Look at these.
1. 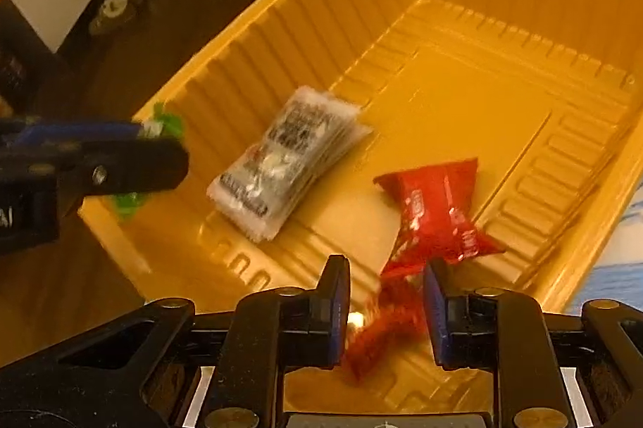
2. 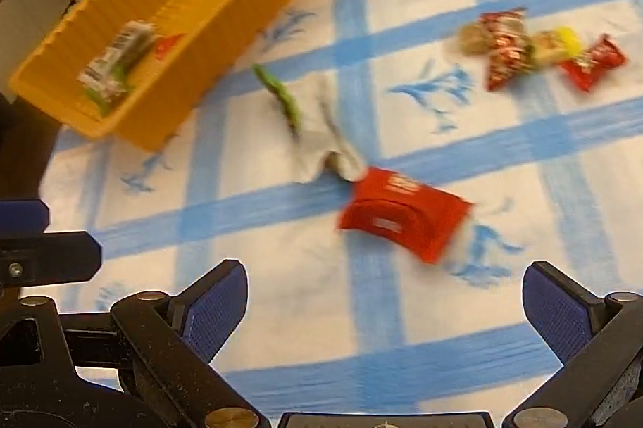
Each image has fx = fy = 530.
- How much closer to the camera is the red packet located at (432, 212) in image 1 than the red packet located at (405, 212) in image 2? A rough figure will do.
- 51 mm
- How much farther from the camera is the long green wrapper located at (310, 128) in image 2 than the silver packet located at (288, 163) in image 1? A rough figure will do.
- 58 mm
